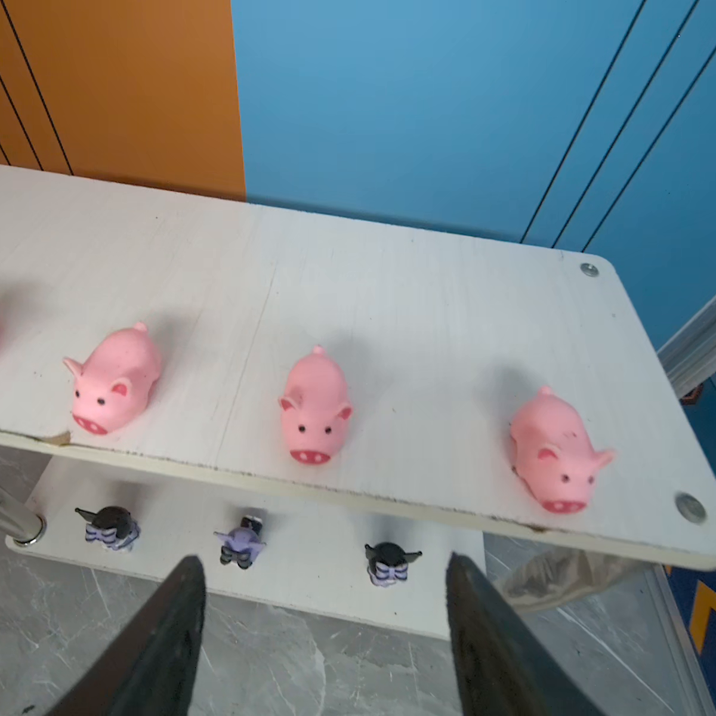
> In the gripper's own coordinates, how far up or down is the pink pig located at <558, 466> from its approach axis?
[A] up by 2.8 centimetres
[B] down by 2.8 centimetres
B
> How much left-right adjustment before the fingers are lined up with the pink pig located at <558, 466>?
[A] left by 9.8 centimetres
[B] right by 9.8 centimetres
B
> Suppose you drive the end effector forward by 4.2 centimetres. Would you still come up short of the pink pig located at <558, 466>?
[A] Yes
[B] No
A
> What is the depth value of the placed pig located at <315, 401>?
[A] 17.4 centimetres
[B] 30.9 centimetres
A
